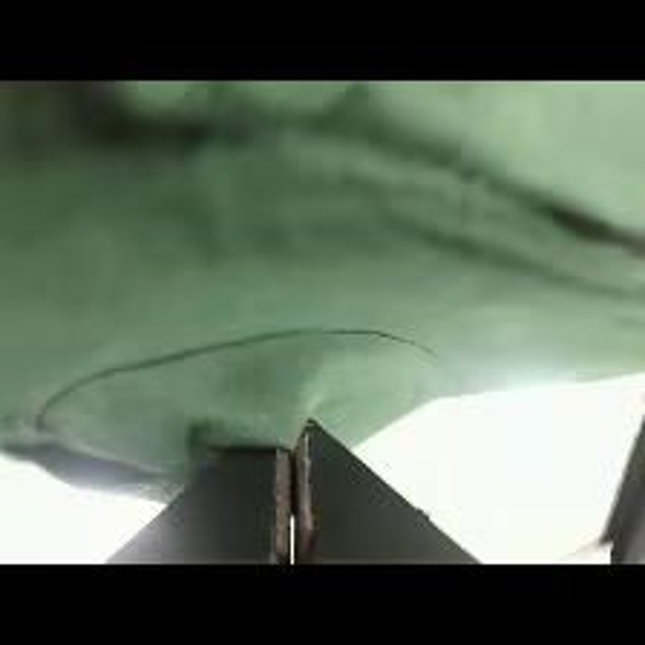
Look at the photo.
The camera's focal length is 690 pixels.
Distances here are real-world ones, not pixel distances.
Distance (point (70, 542), point (410, 450)) = 0.233 m
point (70, 542) distance from viewpoint = 0.296 m
depth gap point (603, 479) vs point (462, 511) = 0.183 m
depth at point (600, 413) = 0.658 m
point (413, 485) z distance from camera = 0.472 m
point (476, 433) / point (413, 485) distance = 0.073 m
dist point (462, 511) to point (600, 413) = 0.211 m
